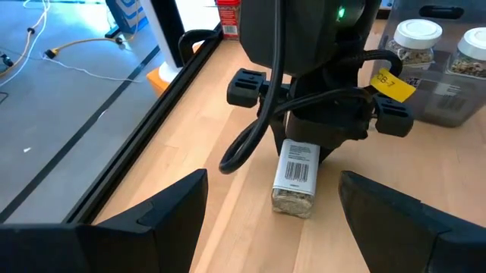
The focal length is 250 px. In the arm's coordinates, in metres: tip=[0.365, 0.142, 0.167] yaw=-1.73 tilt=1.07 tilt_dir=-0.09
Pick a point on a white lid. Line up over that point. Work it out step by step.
White lid: pixel (418, 32)
Spot straight below the gripper: below the image
Offset right in the image ~ 0.177 m
Offset up in the image ~ 0.210 m
Image right, in the arm's axes = (cos(yaw), sin(yaw)) = (cos(-1.73), sin(-1.73)) = (-0.159, -0.987)
Image up, in the arm's axes = (-sin(yaw), cos(yaw)) = (0.987, -0.159)
Move = offset right * image right + offset up * image up = 0.177 * (-0.159, -0.987) + 0.210 * (0.987, -0.159) = (0.179, -0.208) m
Goal = tip + move = (0.365, 0.142) + (0.179, -0.208) = (0.544, -0.066) m
Length of the move = sqrt(0.179**2 + (-0.208)**2) = 0.274 m
Already lined up (within 0.02 m)? 0.274 >= 0.02, so no
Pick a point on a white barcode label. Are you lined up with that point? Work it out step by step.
White barcode label: pixel (296, 177)
Spot straight below the gripper: below the image
Offset right in the image ~ 0.025 m
Offset up in the image ~ 0.080 m
Image right, in the arm's axes = (cos(yaw), sin(yaw)) = (cos(-1.73), sin(-1.73)) = (-0.159, -0.987)
Image up, in the arm's axes = (-sin(yaw), cos(yaw)) = (0.987, -0.159)
Move = offset right * image right + offset up * image up = 0.025 * (-0.159, -0.987) + 0.080 * (0.987, -0.159) = (0.075, -0.037) m
Goal = tip + move = (0.365, 0.142) + (0.075, -0.037) = (0.440, 0.105) m
Length of the move = sqrt(0.075**2 + (-0.037)**2) = 0.084 m
Lined up (within 0.02 m)? 0.084 >= 0.02, so no
